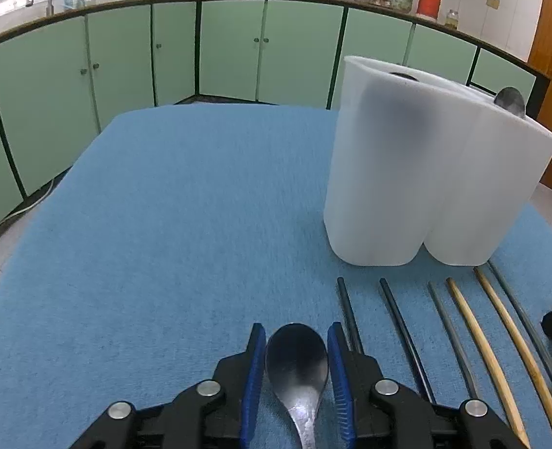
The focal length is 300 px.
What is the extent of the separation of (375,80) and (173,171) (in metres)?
0.20

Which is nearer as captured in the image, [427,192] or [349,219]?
[427,192]

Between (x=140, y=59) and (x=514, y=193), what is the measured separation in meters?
1.73

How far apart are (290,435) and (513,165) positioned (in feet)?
0.63

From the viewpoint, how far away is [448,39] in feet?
3.74

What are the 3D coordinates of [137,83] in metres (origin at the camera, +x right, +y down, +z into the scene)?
(-0.763, -0.786, 1.374)

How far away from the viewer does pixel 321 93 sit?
1.65 m

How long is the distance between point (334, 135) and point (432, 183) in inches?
8.56

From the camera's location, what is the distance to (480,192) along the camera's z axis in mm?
153

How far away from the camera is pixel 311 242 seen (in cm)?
20.1

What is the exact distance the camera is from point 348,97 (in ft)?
0.47

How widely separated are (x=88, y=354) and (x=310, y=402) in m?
0.12

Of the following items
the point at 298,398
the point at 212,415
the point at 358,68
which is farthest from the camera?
the point at 358,68

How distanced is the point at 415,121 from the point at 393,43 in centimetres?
159.5

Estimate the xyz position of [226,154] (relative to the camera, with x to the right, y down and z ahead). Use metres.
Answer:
(-0.049, -0.070, 0.287)

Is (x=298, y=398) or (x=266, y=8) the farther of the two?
(x=266, y=8)

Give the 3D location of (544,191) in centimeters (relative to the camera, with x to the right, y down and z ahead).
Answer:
(207.3, -33.2, 160.6)

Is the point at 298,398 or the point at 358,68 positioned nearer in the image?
the point at 298,398

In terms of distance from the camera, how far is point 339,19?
1.32 m

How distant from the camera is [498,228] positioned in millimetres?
169

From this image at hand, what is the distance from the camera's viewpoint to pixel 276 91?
1746mm

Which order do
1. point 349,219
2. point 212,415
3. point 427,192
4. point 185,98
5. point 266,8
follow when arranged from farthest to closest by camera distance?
1. point 185,98
2. point 266,8
3. point 349,219
4. point 427,192
5. point 212,415

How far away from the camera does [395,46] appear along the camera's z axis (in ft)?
4.26
